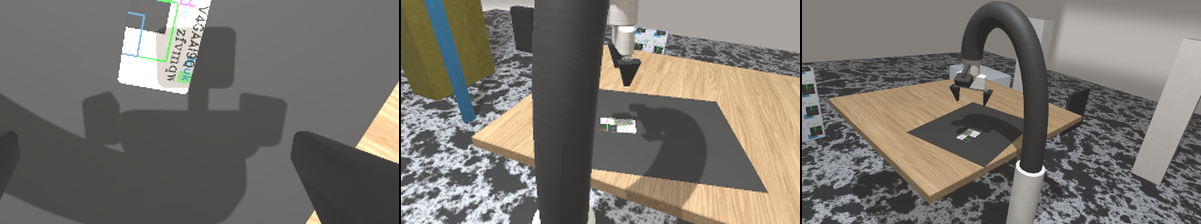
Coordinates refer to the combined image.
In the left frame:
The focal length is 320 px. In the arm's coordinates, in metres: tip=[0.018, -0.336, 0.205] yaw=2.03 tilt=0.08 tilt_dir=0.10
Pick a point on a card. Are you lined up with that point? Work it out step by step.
Card: at (163, 31)
Spot straight below the gripper: (161, 29)
Offset right in the image: about 0.002 m
Offset up in the image: about -0.001 m
Image right, in the arm's axes = (cos(yaw), sin(yaw)) = (cos(2.03), sin(2.03)) = (-0.443, 0.896)
Image up, in the arm's axes = (-sin(yaw), cos(yaw)) = (-0.896, -0.443)
Move = offset right * image right + offset up * image up = 0.002 * (-0.443, 0.896) + (-0.001) * (-0.896, -0.443) = (0.000, 0.002) m
Goal = tip + move = (0.018, -0.336) + (0.000, 0.002) = (0.018, -0.334) m
Length of the move = sqrt(0.000^2 + 0.002^2) = 0.002 m
Lined up (within 0.02 m)? 0.002 < 0.02, so yes
